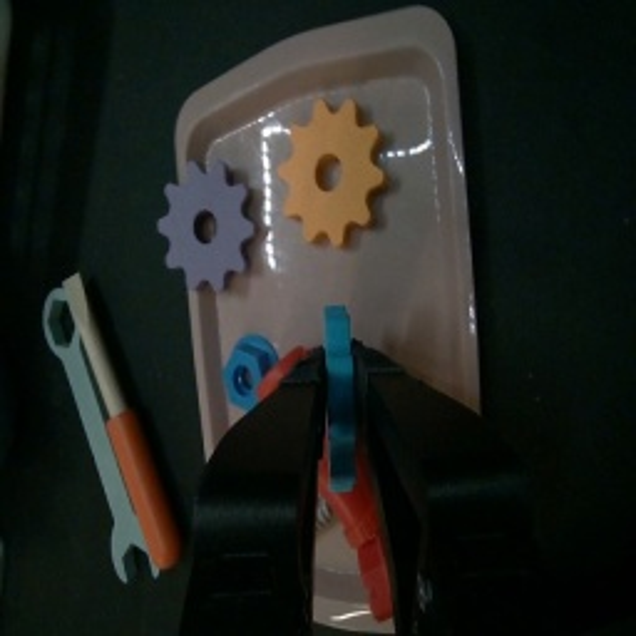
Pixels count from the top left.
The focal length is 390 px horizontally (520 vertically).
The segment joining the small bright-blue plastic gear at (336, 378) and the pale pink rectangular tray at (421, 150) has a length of 9cm.
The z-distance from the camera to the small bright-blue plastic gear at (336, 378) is 12cm.
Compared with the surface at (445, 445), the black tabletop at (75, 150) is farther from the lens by 19cm.
